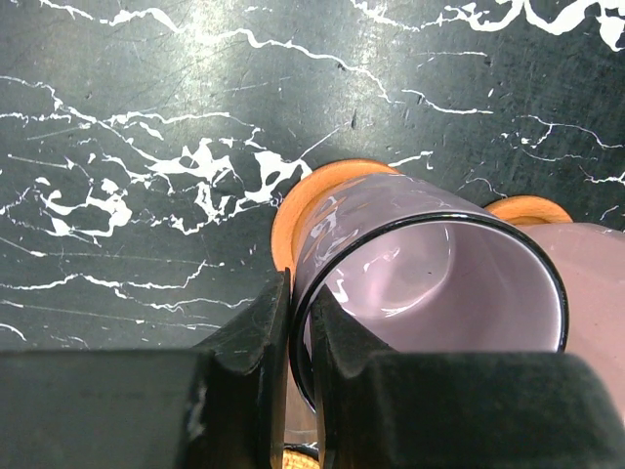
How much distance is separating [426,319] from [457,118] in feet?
0.357

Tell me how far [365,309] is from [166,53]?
152 mm

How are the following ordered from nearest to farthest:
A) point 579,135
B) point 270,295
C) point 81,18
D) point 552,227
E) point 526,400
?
point 526,400 → point 270,295 → point 81,18 → point 552,227 → point 579,135

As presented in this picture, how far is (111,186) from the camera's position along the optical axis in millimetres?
191

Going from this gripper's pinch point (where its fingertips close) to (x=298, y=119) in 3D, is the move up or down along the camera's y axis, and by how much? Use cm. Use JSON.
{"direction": "up", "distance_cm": 7.8}

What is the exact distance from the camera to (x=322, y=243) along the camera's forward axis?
0.130 metres

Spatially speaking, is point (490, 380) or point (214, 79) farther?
point (214, 79)

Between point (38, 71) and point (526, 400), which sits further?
point (38, 71)

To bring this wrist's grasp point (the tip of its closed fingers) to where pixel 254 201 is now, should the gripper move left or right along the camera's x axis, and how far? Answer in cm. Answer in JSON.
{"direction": "left", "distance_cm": 2.5}

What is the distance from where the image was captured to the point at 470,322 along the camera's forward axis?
0.158 meters

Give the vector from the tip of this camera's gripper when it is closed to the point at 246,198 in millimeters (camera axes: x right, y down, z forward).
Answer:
(-29, -39, 54)

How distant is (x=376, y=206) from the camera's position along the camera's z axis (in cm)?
12.8

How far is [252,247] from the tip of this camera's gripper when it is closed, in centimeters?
7.1

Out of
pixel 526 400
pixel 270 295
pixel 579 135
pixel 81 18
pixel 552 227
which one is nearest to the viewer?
pixel 526 400

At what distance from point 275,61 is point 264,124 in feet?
0.099

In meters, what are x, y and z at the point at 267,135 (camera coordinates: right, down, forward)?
(-0.019, -0.051, 0.194)

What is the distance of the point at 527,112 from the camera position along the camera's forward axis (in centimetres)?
21.0

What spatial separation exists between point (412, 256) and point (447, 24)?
4.59 inches

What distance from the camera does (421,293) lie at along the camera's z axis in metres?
0.186

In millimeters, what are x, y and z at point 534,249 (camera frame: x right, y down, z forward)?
(70, 4, 115)

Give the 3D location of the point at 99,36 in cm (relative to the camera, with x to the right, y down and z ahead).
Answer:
(-9.2, -8.9, 16.9)

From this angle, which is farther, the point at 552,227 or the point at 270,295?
the point at 552,227

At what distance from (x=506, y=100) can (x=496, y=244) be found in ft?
0.368

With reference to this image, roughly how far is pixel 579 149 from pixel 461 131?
0.256 ft

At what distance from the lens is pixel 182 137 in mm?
188

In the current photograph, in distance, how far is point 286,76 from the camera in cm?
18.6

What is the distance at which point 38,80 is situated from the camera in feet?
0.561
